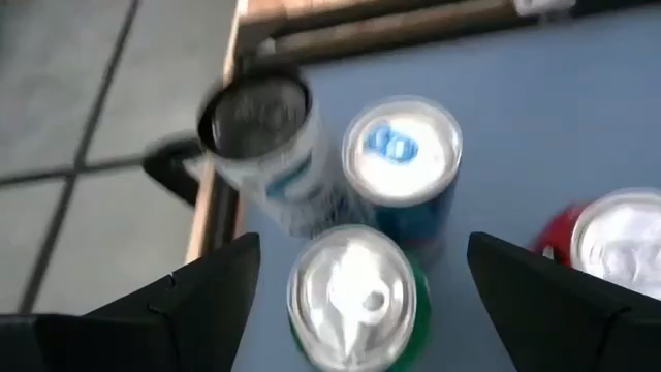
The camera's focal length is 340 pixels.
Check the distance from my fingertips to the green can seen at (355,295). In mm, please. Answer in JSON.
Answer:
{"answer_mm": 34}
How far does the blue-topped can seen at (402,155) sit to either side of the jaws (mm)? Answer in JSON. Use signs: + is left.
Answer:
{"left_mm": -19}
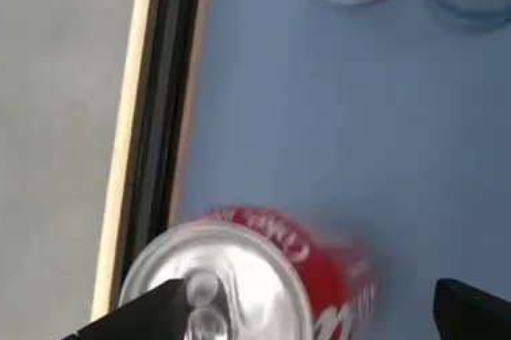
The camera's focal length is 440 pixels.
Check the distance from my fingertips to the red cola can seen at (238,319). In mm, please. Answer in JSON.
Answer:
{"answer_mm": 22}
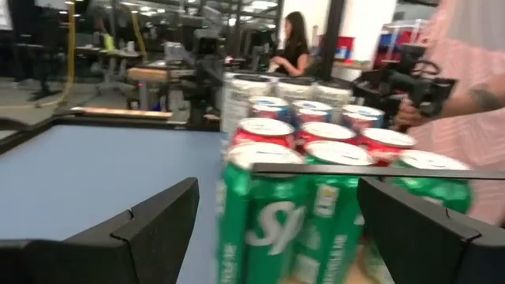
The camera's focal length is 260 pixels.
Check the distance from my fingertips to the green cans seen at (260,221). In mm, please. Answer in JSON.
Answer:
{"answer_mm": 58}
